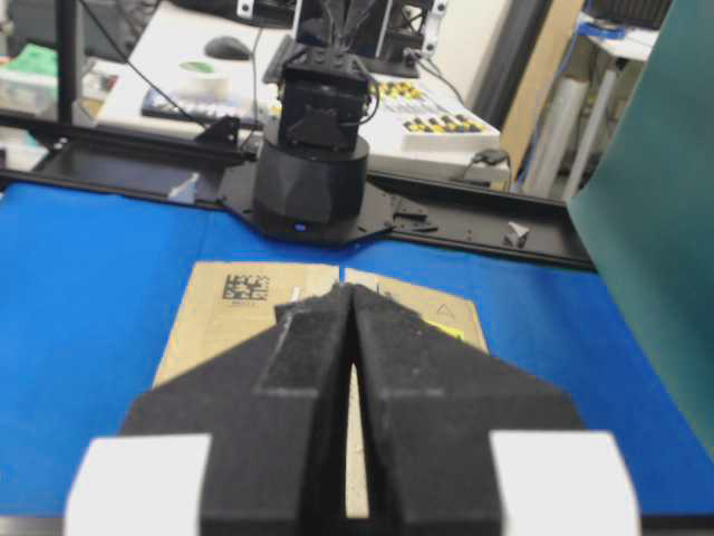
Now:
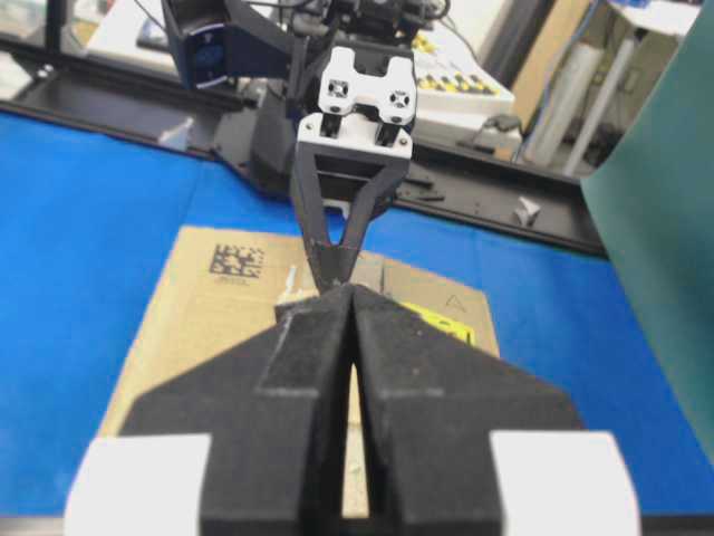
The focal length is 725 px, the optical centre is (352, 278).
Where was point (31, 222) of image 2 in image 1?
[58, 276]
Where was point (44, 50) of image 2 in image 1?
[57, 124]
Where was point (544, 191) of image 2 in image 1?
[534, 215]
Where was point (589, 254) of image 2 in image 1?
[579, 268]
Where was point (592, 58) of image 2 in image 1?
[578, 91]
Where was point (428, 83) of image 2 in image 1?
[417, 126]
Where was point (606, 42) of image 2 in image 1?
[590, 76]
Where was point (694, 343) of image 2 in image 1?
[679, 338]
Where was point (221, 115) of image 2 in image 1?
[224, 169]
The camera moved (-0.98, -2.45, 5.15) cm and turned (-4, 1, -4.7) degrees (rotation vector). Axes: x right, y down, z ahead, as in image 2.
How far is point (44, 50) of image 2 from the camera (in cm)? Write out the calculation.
Match in image 1: (57, 124)
Lens distortion: small
With the camera's turn undone = (57, 124) rotated by (4, -1, 4.7) degrees = (53, 44)
Disparity in x = 53 - 44 = 9 px, too small to triangulate
Estimated depth: about 84.6 cm
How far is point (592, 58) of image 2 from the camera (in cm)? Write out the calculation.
Match in image 1: (578, 91)
Lens distortion: small
With the camera's turn undone = (578, 91) rotated by (4, -1, 4.7) degrees = (585, 56)
Disparity in x = 585 - 592 = -7 px, too small to triangulate
Estimated depth: about 285.6 cm
